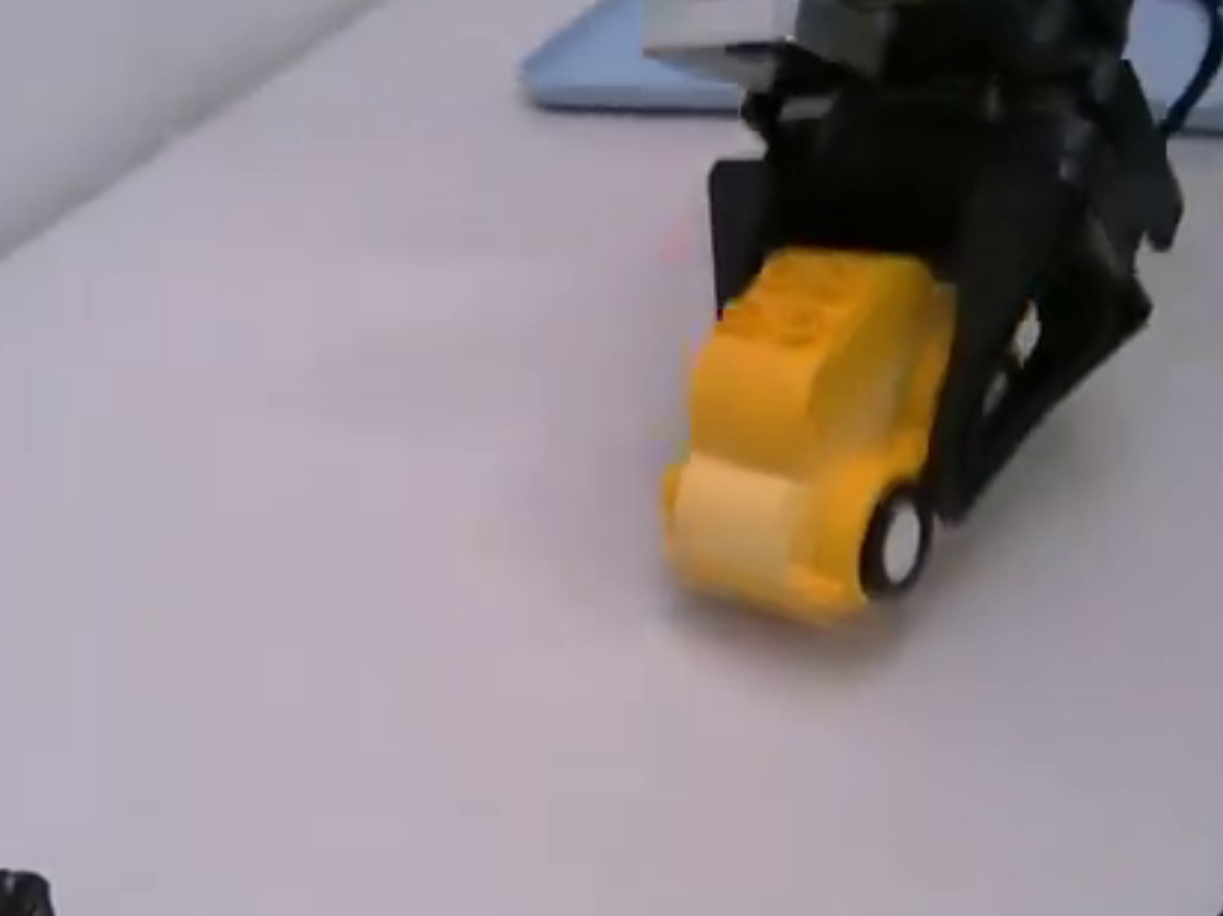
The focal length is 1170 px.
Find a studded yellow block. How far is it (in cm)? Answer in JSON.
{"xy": [790, 498], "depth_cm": 25.4}
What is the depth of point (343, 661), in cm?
29.4
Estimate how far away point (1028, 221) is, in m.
0.249
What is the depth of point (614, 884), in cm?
23.6
